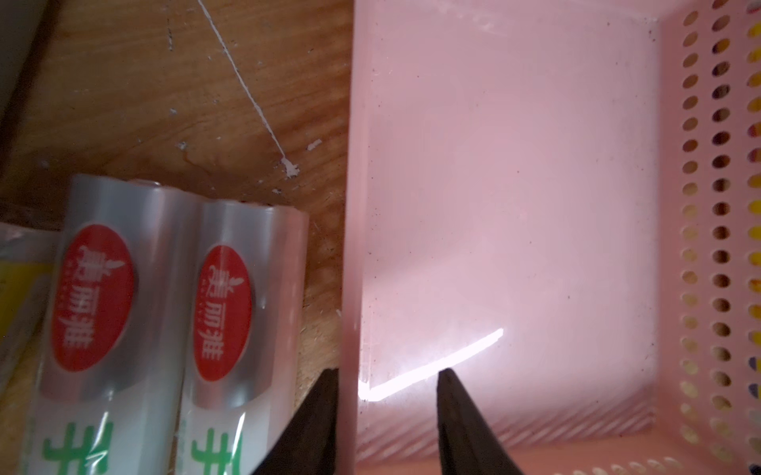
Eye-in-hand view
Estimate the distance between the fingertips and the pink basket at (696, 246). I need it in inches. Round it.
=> About 9 inches.
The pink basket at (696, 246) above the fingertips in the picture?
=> Yes.
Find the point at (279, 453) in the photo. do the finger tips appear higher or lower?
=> Higher.
